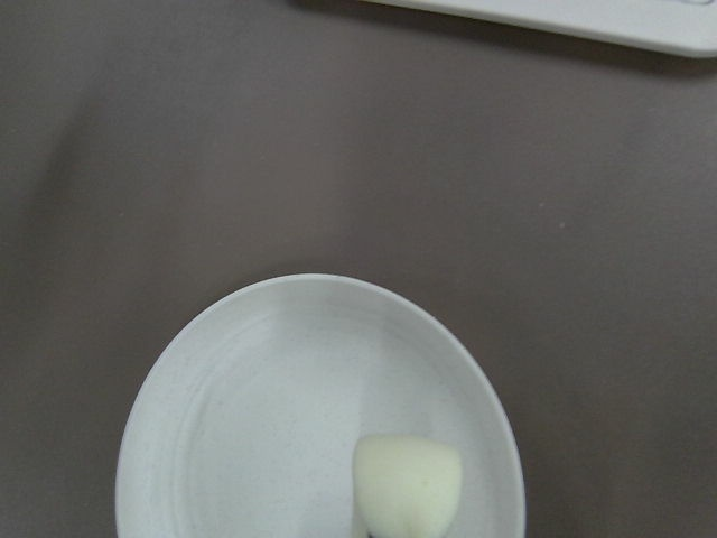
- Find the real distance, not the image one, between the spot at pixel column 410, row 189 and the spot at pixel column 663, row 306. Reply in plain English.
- The straight-line distance between the spot at pixel column 410, row 189 and the spot at pixel column 663, row 306 is 13.8 cm.
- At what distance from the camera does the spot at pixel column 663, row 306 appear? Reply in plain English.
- In this image, the depth of the spot at pixel column 663, row 306 is roughly 24.1 cm.
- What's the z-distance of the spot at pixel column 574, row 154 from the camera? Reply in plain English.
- The spot at pixel column 574, row 154 lies at roughly 27.0 cm from the camera.
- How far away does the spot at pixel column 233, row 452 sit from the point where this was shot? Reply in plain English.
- Along the camera's viewing axis, the spot at pixel column 233, row 452 is 27.6 cm out.
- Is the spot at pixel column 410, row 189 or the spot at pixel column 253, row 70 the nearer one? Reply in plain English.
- The spot at pixel column 410, row 189 and the spot at pixel column 253, row 70 differ in depth, and the closer of them is the spot at pixel column 410, row 189.
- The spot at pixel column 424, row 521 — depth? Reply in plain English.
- Along the camera's viewing axis, the spot at pixel column 424, row 521 is 22.7 cm out.
